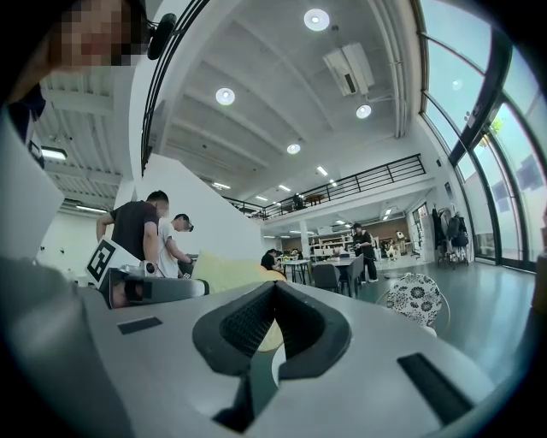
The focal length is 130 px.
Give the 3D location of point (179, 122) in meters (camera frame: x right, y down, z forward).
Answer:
(-3.355, -3.369, 3.285)

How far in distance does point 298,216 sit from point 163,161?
195.73 inches

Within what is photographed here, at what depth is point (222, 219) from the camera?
11.839 ft

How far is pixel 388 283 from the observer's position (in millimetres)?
2147

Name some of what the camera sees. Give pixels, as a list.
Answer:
- bread (224, 273)

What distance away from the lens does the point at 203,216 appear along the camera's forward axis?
3.106 meters

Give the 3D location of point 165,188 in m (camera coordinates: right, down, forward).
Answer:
(-2.477, -0.679, 2.376)

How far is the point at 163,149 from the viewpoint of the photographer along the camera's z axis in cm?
391.3

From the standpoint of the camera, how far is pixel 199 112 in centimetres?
321.9

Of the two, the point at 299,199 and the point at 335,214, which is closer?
the point at 335,214

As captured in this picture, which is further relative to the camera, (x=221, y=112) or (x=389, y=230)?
(x=389, y=230)

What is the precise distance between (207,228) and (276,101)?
4.510m

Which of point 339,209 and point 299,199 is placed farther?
point 299,199

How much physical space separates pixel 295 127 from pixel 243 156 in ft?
8.689

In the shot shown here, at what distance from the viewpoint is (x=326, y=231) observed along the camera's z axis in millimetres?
4765

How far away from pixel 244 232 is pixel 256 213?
271.9 centimetres

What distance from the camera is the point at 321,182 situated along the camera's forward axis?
552.2 centimetres

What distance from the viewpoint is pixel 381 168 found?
11.741ft
